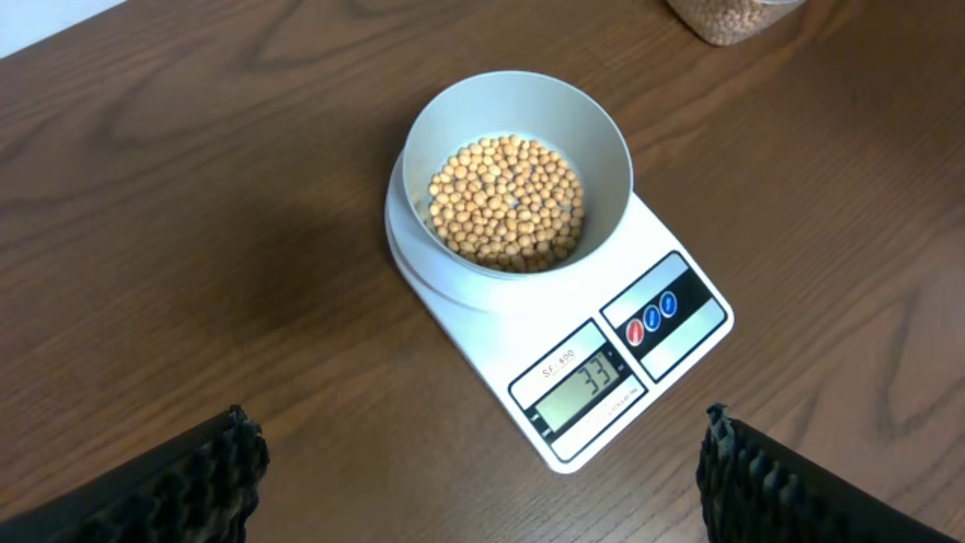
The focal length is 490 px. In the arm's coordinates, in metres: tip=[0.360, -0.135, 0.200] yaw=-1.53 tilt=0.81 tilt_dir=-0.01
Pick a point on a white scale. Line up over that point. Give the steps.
White scale: pixel (581, 340)
Where the gripper would land: (463, 449)
Gap right in the image ≈ 0.068 m
Gap up in the image ≈ 0.062 m
Image right, in the arm's axes = (cos(yaw), sin(yaw)) = (cos(-1.53), sin(-1.53)) = (0.041, -0.999)
Image up, in the arm's axes = (-sin(yaw), cos(yaw)) = (0.999, 0.041)
Move = gap right × image right + gap up × image up = 0.068 × (0.041, -0.999) + 0.062 × (0.999, 0.041) = (0.065, -0.065) m
Goal = tip + move = (0.360, -0.135) + (0.065, -0.065) = (0.425, -0.200) m
Length of the move = √(0.065² + (-0.065)²) = 0.092 m
Already lined up (within 0.02 m)? 0.092 ≥ 0.02, so no
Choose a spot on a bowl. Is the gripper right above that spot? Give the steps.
Bowl: pixel (498, 104)
Where the gripper would land: (463, 449)
Gap right in the image ≈ 0.014 m
Gap up in the image ≈ 0.190 m
Image right, in the arm's axes = (cos(yaw), sin(yaw)) = (cos(-1.53), sin(-1.53)) = (0.041, -0.999)
Image up, in the arm's axes = (-sin(yaw), cos(yaw)) = (0.999, 0.041)
Move = gap right × image right + gap up × image up = 0.014 × (0.041, -0.999) + 0.190 × (0.999, 0.041) = (0.190, -0.006) m
Goal = tip + move = (0.360, -0.135) + (0.190, -0.006) = (0.550, -0.141) m
Length of the move = √(0.190² + (-0.006)²) = 0.190 m
Lined up (within 0.02 m)? 0.190 ≥ 0.02, so no
